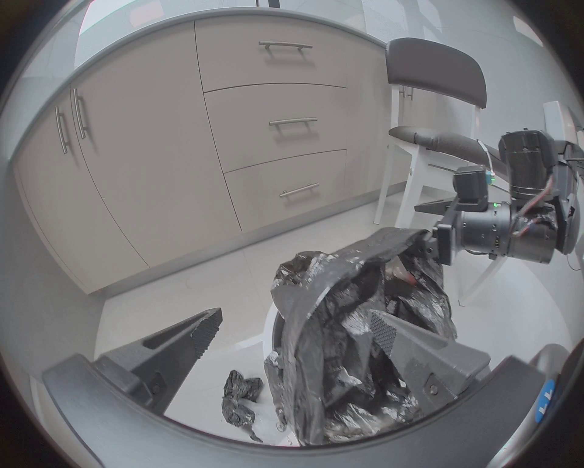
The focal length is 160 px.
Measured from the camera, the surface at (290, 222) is 28 inches away.
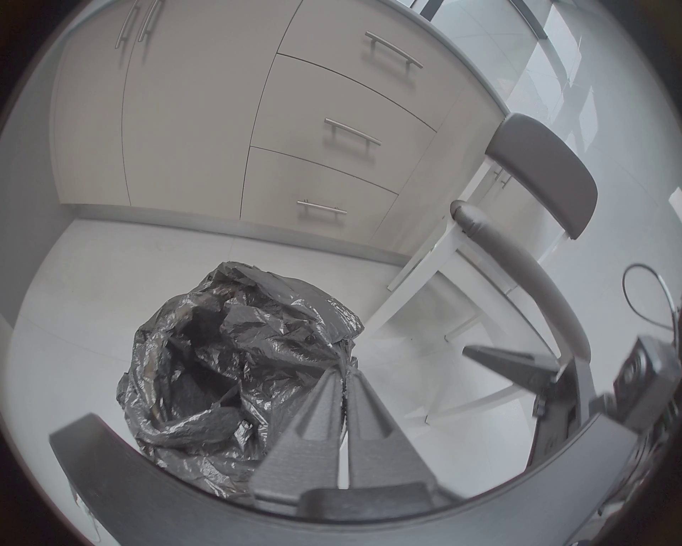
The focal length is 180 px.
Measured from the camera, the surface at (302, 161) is 17 inches away.
